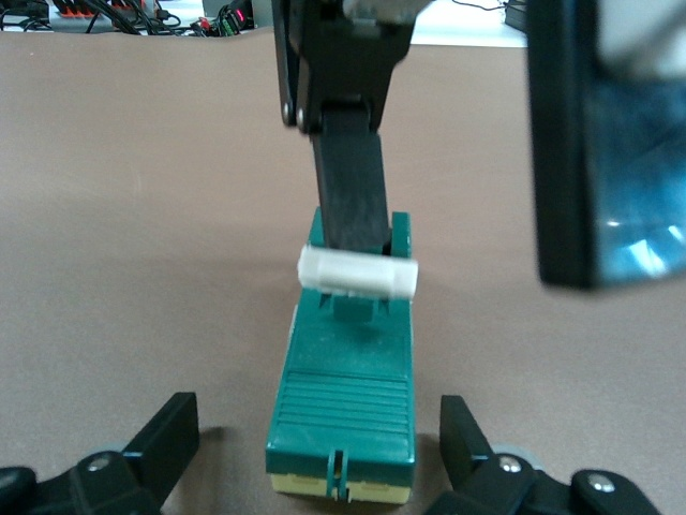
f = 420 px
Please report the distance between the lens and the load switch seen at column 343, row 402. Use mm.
128mm.
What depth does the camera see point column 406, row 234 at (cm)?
16.9cm.
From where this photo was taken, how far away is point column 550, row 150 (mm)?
76mm.
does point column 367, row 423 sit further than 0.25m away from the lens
Nope.
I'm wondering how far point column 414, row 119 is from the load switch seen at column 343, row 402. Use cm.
32.1cm.
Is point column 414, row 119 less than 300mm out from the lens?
Nope.
